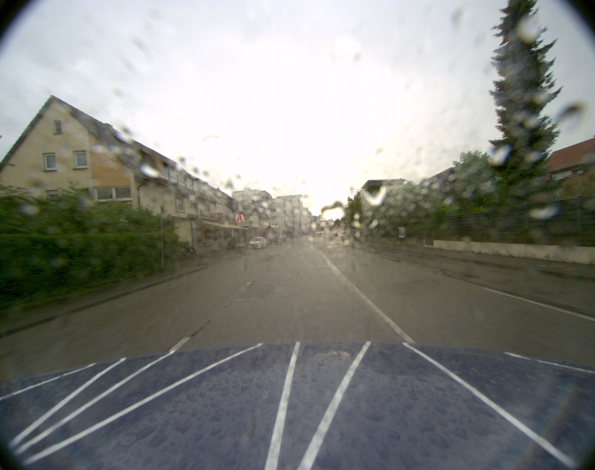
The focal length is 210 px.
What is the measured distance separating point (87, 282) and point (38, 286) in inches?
46.2

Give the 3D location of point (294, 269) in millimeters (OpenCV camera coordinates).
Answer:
(-202, 1593, 10456)

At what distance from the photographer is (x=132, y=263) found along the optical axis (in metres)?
7.90

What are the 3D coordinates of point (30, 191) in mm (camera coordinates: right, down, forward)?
(-19106, -3235, 14888)

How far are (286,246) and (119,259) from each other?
78.2 ft

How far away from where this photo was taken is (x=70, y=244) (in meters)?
5.88

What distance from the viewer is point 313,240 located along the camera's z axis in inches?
1929

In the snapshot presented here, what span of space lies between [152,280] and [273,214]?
230ft

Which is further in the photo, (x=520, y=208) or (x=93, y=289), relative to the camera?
(x=520, y=208)

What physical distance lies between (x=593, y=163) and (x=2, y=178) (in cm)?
5127

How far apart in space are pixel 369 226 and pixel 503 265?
25849mm

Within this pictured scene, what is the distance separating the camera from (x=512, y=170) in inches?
490

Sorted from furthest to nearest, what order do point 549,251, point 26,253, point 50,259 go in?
point 549,251, point 50,259, point 26,253

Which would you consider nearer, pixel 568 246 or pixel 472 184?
pixel 568 246

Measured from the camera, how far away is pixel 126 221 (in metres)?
9.97

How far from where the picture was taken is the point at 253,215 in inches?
2034

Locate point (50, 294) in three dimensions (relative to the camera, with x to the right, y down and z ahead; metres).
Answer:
(-6.52, 1.51, 5.48)

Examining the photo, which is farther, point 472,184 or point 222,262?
point 472,184

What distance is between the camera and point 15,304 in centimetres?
492

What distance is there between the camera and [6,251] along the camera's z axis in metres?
4.66

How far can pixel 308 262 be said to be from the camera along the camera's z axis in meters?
12.7

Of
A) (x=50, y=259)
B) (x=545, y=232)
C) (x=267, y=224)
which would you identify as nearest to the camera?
(x=50, y=259)

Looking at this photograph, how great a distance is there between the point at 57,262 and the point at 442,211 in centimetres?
2286
